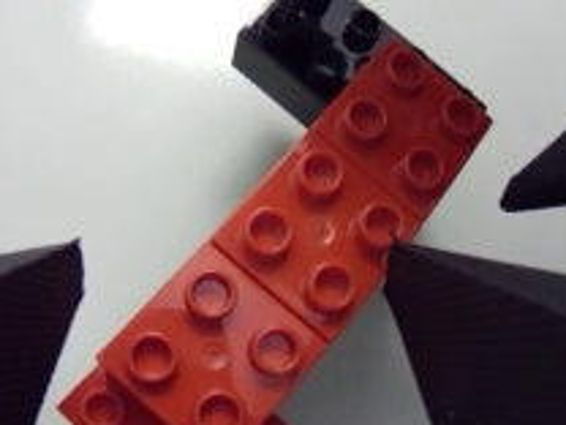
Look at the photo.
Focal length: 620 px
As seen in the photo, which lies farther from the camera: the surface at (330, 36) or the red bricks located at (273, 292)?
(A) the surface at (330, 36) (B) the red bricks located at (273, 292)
(A)
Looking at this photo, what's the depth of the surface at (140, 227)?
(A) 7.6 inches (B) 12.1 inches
(A)
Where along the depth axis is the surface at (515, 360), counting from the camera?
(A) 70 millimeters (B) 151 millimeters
(A)
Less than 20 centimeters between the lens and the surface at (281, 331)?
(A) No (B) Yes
(B)
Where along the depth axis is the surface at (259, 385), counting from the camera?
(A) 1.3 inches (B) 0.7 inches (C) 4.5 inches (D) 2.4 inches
(C)
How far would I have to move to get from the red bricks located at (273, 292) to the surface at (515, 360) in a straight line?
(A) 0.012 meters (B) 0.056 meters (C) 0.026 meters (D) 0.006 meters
(B)
